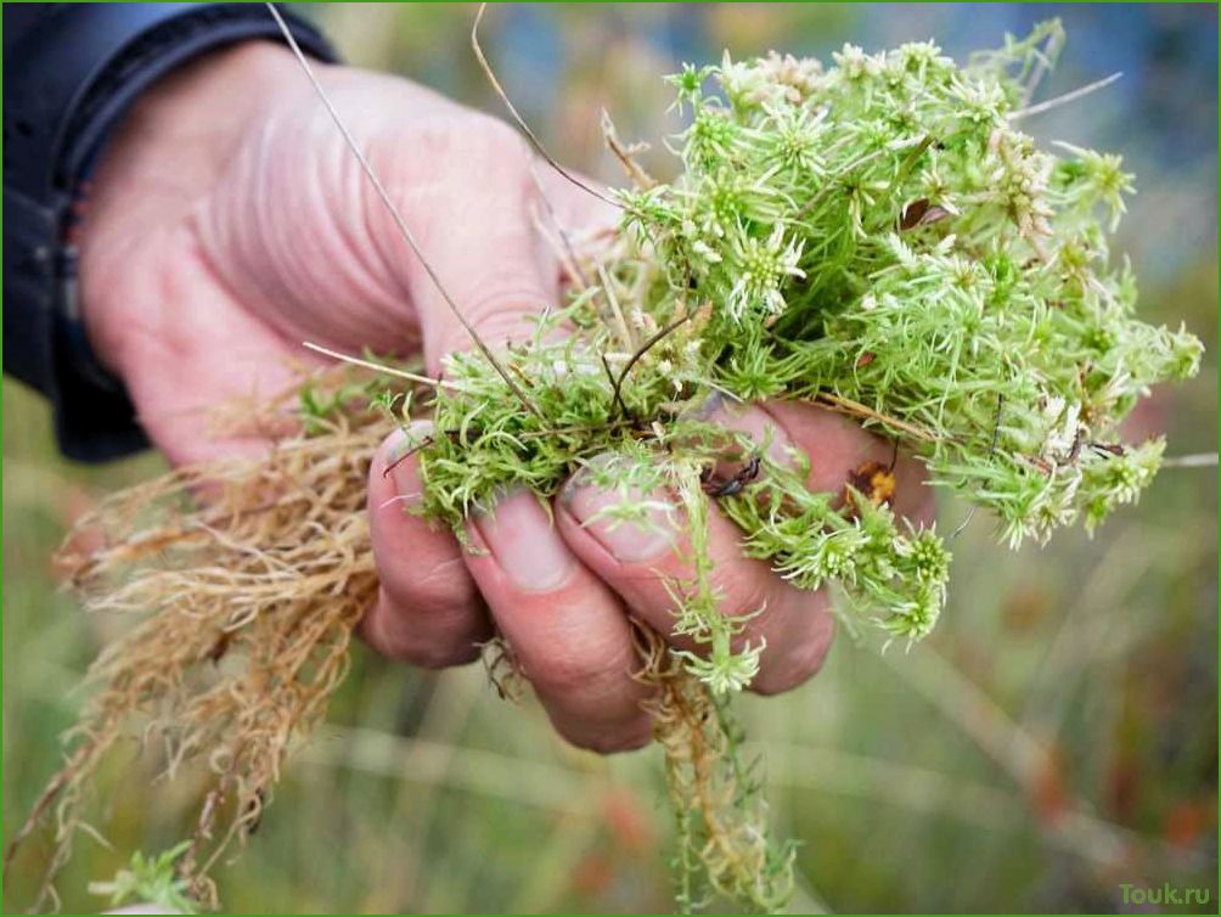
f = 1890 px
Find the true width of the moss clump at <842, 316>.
I'd put it at 10.8 cm.
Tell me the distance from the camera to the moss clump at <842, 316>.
The depth is 26.3 cm.
